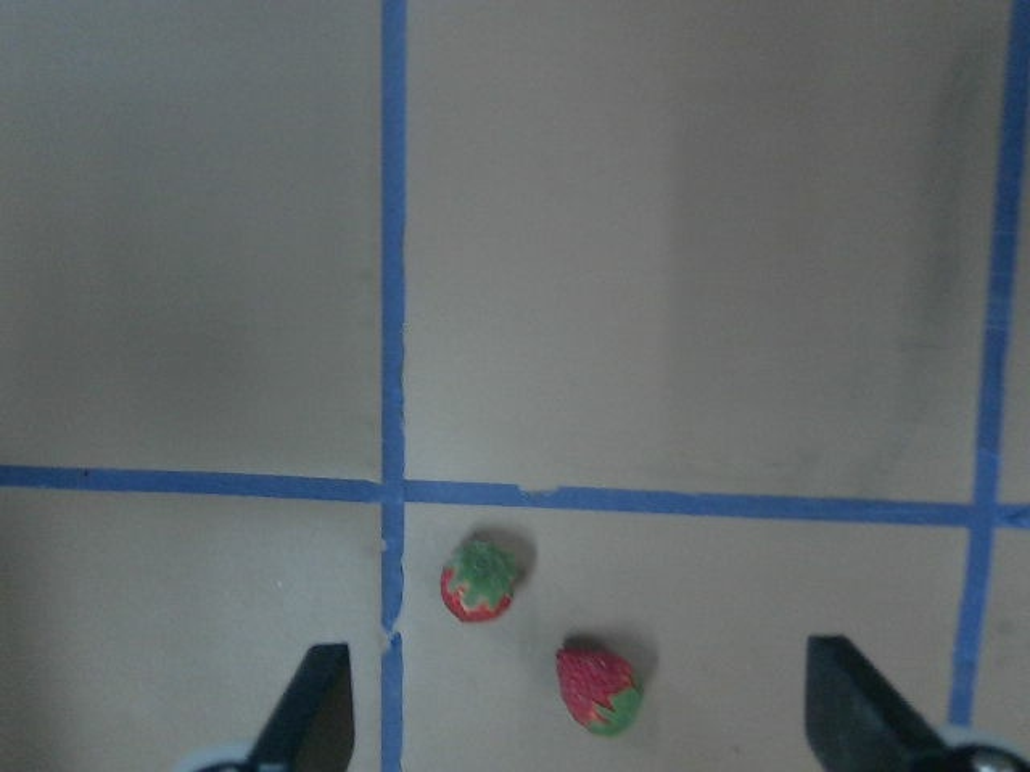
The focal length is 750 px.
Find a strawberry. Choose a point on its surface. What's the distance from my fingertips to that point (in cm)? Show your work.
Where the fingertips would meet: pixel (574, 657), depth ≈ 16.0 cm
Strawberry: pixel (596, 679), depth ≈ 29.7 cm
Forward = object depth − fingertip depth = 29.7 − 16.0 = 13.7 cm
Right of the fingertips ≈ 1.9 cm
Down from the fingertips ≈ 5.8 cm
Distance = √(forward² + right² + down²) = √(13.7² + 1.9² + 5.8²) = 15.0 cm
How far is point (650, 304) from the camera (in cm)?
30.1
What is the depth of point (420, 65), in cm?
29.6
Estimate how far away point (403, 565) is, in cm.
32.2
